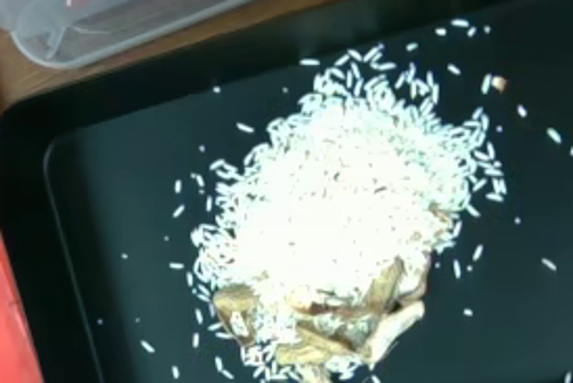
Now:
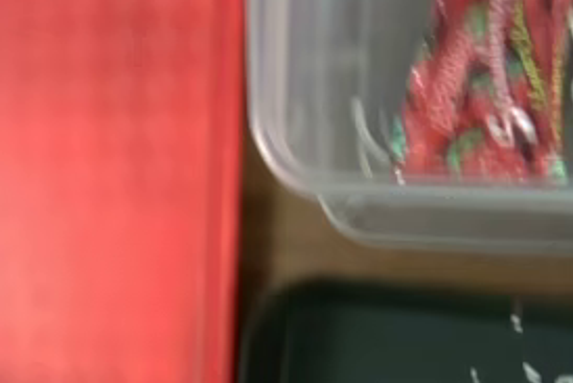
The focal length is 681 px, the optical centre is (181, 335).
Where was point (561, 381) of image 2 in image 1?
[271, 127]
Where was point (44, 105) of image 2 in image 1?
out of view
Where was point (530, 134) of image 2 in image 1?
out of view
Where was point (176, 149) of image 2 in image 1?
out of view
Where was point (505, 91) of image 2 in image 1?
out of view
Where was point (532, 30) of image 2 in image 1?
out of view
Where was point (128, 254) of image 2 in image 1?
out of view
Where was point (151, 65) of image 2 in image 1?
out of view
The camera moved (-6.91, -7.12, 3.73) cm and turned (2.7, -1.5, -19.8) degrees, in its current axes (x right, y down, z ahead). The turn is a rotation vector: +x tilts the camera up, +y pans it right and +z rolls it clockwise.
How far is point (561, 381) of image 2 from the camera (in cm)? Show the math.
Match in image 1: (271, 127)
Lens distortion: small
With the camera's turn undone = (271, 127) rotated by (-2.7, 1.5, 19.8) degrees = (347, 205)
Shift in x = 347 - 561 = -214 px
Pixels from centre = 347 - 181 = 166 px
Depth = (focal length * move right - pixels from centre * move ahead) / shift = (681 * (-6.91) - 166 * 3.73) / (-214) = (-4705.71 - 619.18) / (-214) = -5324.89 / (-214) = 24.9 cm
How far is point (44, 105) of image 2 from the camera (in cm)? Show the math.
Match in image 1: out of view, so can't triangulate
Estimated depth: about 28.8 cm
